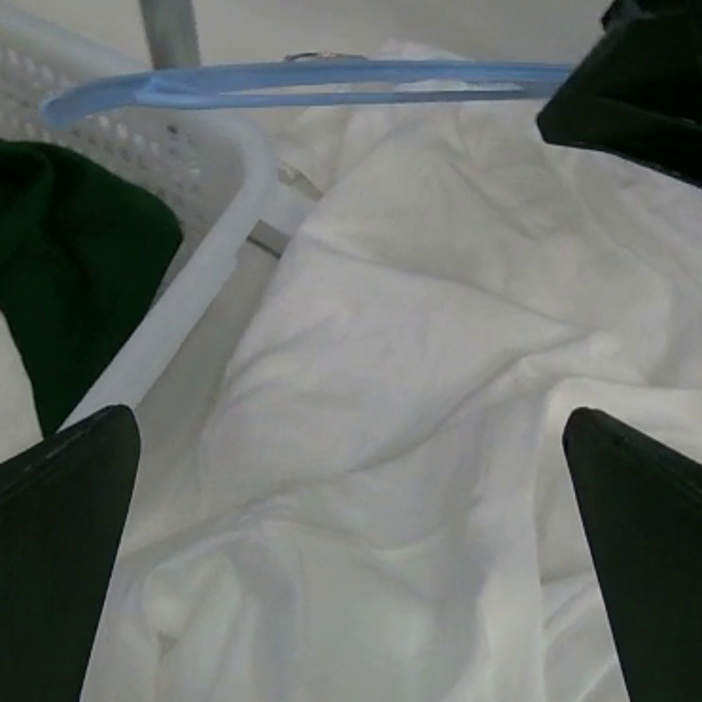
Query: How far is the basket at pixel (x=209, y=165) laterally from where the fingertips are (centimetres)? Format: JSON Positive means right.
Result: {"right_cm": -7}
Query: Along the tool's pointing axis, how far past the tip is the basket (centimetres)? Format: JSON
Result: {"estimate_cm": 19}
